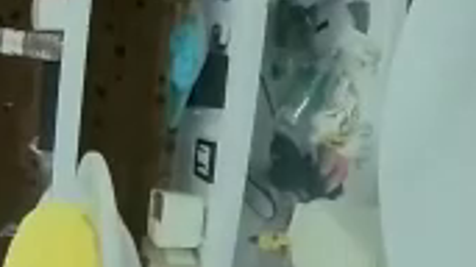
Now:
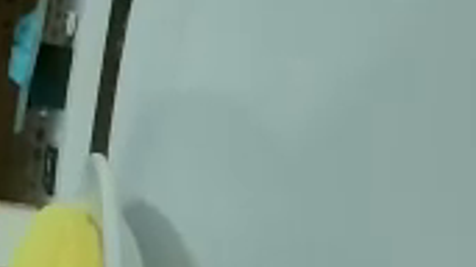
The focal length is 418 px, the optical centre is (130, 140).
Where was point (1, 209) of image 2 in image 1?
[160, 199]
